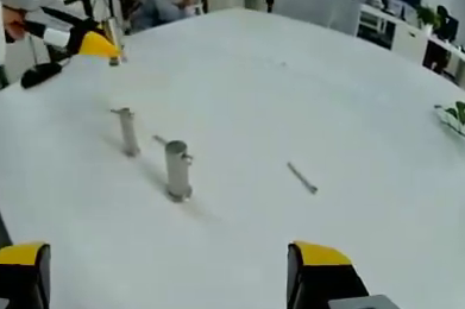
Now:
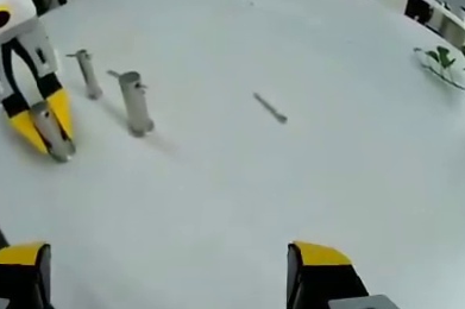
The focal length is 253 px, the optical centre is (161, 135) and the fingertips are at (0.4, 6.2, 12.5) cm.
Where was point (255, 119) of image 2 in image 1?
[287, 190]
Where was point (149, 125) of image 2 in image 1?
[188, 191]
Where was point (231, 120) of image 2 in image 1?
[265, 190]
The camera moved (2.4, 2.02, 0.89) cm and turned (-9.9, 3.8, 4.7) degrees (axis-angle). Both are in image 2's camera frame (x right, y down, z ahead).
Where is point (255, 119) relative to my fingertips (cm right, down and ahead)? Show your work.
Same point in image 1: (287, 190)
Lens distortion: too large to triangulate
Depth by eye ≈ 24.9 cm
Right of the camera ≈ 9.7 cm
Down from the camera ≈ -1.7 cm
Offset = (right, down, depth) − fingertips = (9.7, -1.7, 24.9) − (0.4, 6.2, 12.5) = (9.3, -7.9, 12.4) cm
Would the fingertips close on that exact spot? no
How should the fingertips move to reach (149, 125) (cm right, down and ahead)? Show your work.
Same point in image 1: (188, 191)
Lens distortion: small
Without the rotation = (188, 191) rotated by (9.9, -3.8, -4.7) degrees = (173, 145)
Shift in x = 173 − 149 = 24 px
Pixels from centre = 173 − 161 = 12 px
Depth = (focal length × move right − pixels from centre × move ahead) / shift = (253 × 2.4 − 12 × 0.89) / 24 = (607.2 − 10.68) / 24 = 596.52 / 24 = 24.9 cm
Right of the camera = (x − centre x) × depth / focal length = (149 − 161) × 24.9 / 253 = -1.2 cm
Down from the camera = (y − centre y) × depth / focal length = (125 − 135) × 24.9 / 253 = -1.0 cm
Offset = (right, down, depth) − fingertips = (-1.2, -1.0, 24.9) − (0.4, 6.2, 12.5) = (-1.6, -7.2, 12.4) cm
Would the fingertips close on that exact spot? no
